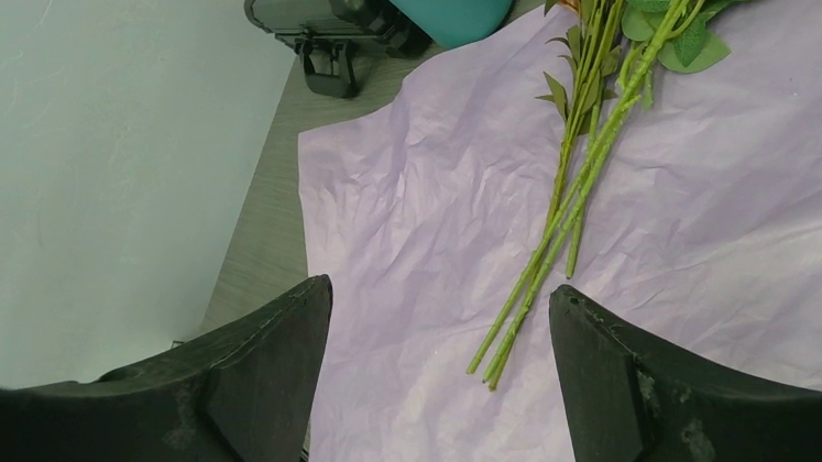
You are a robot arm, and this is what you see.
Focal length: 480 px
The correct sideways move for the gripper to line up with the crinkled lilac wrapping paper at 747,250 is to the right.
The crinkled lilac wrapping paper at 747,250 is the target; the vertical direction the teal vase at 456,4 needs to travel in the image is down.
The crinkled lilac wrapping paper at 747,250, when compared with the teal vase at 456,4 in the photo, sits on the right.
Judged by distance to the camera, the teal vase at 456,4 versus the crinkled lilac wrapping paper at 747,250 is farther.
